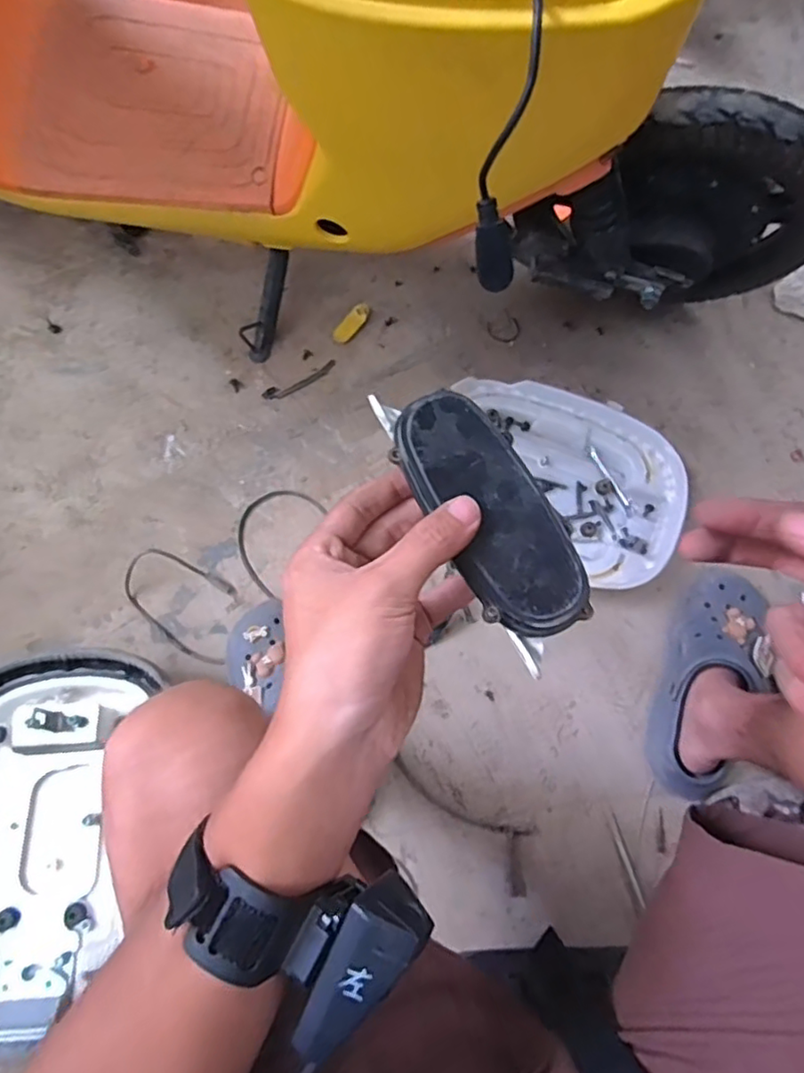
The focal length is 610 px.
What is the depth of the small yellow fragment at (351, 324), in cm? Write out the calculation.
Endpoints: (368, 306), (336, 343)
True size ~ 7.7 cm
Size in pixels = sqrt((368 - 336)**2 + (343 - 306)**2) = 49 px
Distance = focal length * true size / size in pixels = 610 * 7.7 / 49 = 95.9 cm
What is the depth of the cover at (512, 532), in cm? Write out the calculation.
Endpoints: (421, 398), (558, 634)
True size ~ 12.8 cm
Size in pixels = sqrt((558 - 421)**2 + (634 - 398)**2) = 273 px
Distance = focal length * true size / size in pixels = 610 * 12.8 / 273 = 28.6 cm
